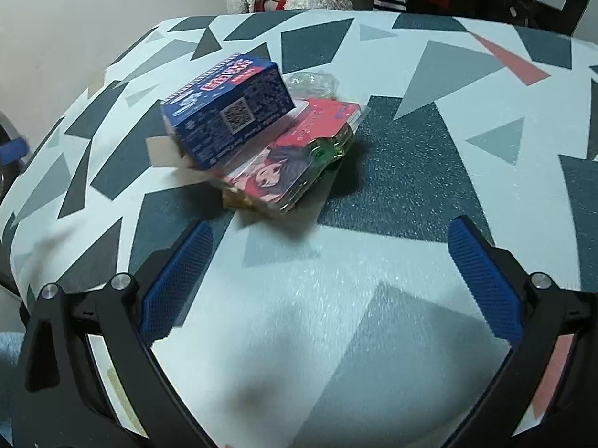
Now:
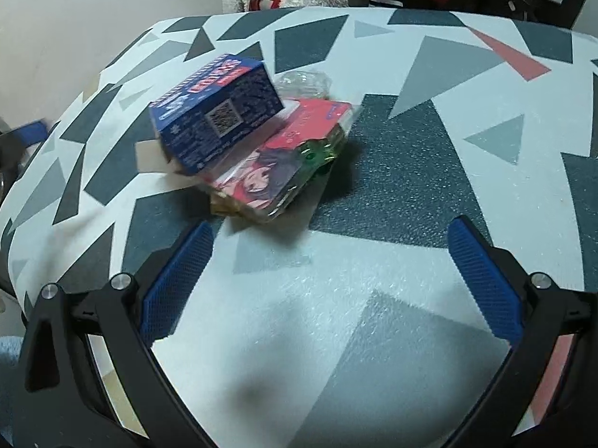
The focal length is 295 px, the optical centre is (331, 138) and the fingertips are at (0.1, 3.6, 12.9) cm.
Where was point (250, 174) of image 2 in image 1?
[262, 170]
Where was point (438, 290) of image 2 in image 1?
[441, 284]
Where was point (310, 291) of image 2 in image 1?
[318, 283]
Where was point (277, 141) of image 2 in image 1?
[287, 139]
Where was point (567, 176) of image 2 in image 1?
[564, 177]
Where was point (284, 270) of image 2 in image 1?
[293, 263]
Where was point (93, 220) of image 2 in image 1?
[99, 215]
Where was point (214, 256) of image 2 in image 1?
[219, 254]
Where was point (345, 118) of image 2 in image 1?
[353, 118]
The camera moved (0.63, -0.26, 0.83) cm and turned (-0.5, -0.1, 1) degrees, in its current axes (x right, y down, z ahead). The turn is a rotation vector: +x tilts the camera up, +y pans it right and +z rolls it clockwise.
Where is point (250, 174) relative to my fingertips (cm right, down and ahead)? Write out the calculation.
In image 1: (262, 170)
Lens distortion: too large to triangulate
Estimated depth ≈ 17.9 cm
Right of the camera ≈ -5.1 cm
Down from the camera ≈ 2.2 cm
Offset = (right, down, depth) − fingertips = (-5.1, 2.2, 17.9) − (0.1, 3.6, 12.9) = (-5.2, -1.4, 5.0) cm
Would the fingertips close on that exact spot? no
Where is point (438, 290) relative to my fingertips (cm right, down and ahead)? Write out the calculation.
In image 1: (441, 284)
Lens distortion: too large to triangulate
Estimated depth ≈ 14.0 cm
Right of the camera ≈ 5.9 cm
Down from the camera ≈ 8.5 cm
Offset = (right, down, depth) − fingertips = (5.9, 8.5, 14.0) − (0.1, 3.6, 12.9) = (5.8, 4.9, 1.1) cm
Would the fingertips close on that exact spot? no
